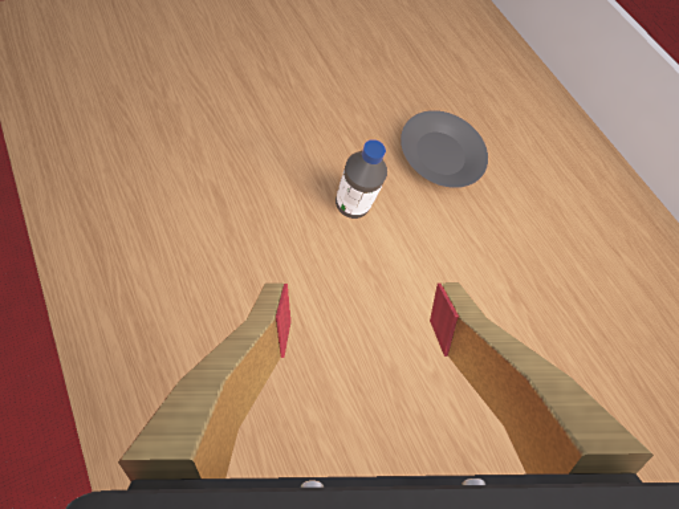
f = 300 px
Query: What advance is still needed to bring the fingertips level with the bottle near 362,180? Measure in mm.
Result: Around 309mm.
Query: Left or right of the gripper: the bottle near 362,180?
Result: Right.
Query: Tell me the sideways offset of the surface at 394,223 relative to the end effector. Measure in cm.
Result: Right by 9.4cm.
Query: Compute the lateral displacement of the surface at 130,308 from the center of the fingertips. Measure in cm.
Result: Left by 30.1cm.
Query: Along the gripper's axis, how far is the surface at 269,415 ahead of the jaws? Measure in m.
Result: Around 0.139m.
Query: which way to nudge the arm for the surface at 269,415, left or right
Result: Left.
